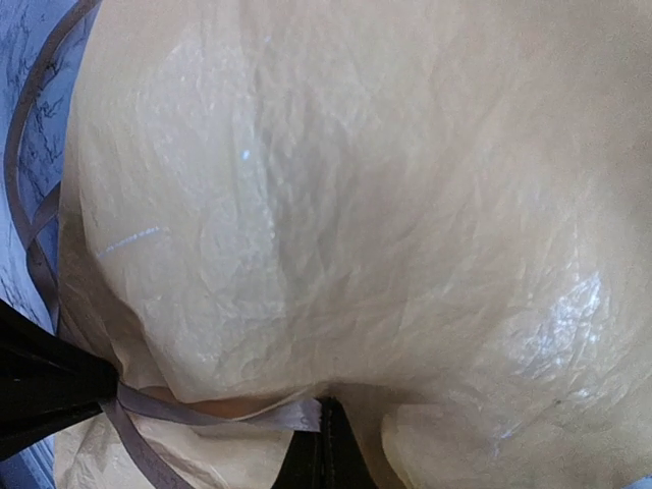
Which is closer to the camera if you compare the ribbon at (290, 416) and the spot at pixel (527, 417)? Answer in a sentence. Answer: Checking the ribbon at (290, 416) against the spot at pixel (527, 417), the one with less depth is the spot at pixel (527, 417).
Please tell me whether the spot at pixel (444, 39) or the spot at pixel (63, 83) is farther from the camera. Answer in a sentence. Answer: Comparing how far the spot at pixel (444, 39) and the spot at pixel (63, 83) are from the camera, the farther is the spot at pixel (63, 83).
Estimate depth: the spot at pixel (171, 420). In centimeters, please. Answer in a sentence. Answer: Measured from the camera, the spot at pixel (171, 420) is 11.3 cm away.
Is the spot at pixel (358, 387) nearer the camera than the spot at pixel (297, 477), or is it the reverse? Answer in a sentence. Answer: Of the spot at pixel (358, 387) and the spot at pixel (297, 477), the camera is closer to the spot at pixel (297, 477).
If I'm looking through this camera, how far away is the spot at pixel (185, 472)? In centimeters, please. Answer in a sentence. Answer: The spot at pixel (185, 472) is at a depth of 10.9 cm.
